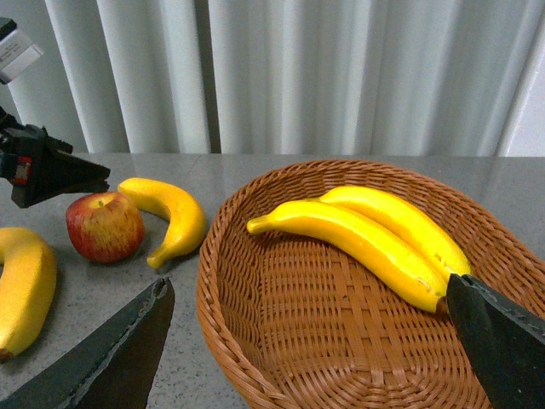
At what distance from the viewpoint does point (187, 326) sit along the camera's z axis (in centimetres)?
28.6

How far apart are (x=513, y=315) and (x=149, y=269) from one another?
12.97 inches

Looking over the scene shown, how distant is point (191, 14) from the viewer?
52.7 cm

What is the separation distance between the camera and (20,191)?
0.915 ft

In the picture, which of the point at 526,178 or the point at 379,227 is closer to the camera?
the point at 379,227

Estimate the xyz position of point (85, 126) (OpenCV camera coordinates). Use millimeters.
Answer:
(-345, -151, 620)

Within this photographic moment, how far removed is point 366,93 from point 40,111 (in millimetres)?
594

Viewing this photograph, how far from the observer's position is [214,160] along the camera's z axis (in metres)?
0.608

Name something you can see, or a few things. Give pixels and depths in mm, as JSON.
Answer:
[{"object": "wicker basket", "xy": [231, 298], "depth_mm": 260}]

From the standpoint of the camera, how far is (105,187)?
0.341 meters

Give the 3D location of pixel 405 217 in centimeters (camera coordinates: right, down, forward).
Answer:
(13.4, 0.9, 34.2)

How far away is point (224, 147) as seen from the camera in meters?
0.645

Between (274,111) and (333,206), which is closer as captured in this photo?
(333,206)

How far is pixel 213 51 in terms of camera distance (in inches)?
21.93

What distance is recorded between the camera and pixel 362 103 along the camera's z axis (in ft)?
1.931

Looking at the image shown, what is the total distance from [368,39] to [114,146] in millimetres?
502

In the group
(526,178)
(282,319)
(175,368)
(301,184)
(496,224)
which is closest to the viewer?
(175,368)

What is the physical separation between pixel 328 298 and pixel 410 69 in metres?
0.457
